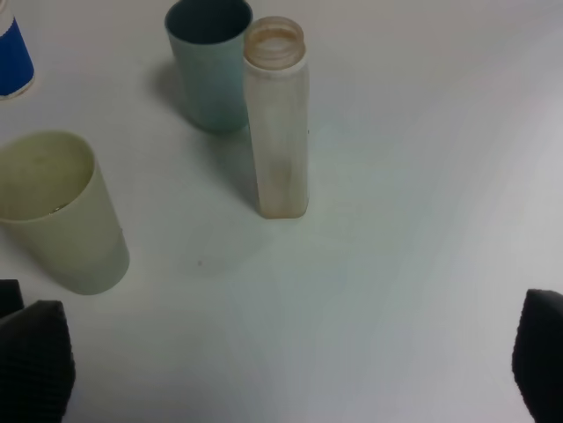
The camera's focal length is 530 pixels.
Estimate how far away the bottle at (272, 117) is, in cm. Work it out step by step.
Actual size: about 3.9 cm
Edge pixels: (248, 118), (307, 117)
Size in pixels = sqrt((307 - 248)^2 + (118 - 117)^2) = 59 px
Depth = focal length * actual size / size in pixels = 530 * 3.9 / 59 = 35.0 cm
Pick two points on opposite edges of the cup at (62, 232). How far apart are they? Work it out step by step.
Actual size: about 11.3 cm
Edge pixels: (28, 135), (84, 295)
Size in pixels = sqrt((84 - 28)^2 + (295 - 135)^2) = 170 px
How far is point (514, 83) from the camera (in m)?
0.510
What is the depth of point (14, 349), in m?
0.094
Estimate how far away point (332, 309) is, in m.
0.362
